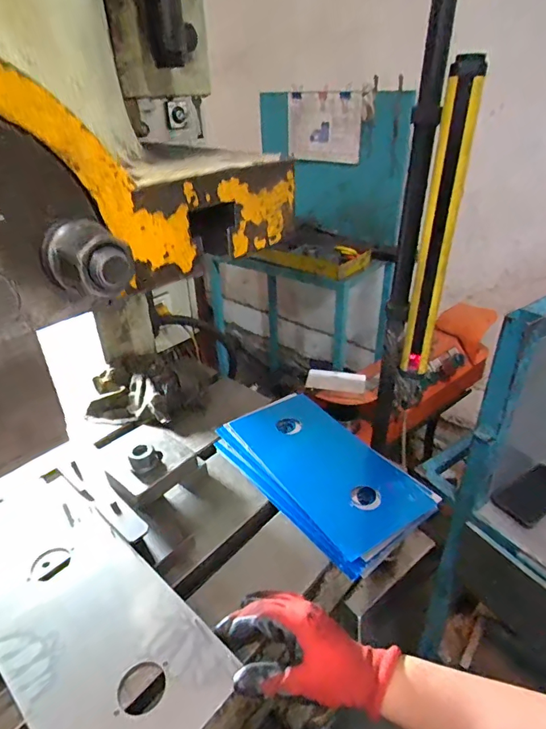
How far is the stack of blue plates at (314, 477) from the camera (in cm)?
63.1
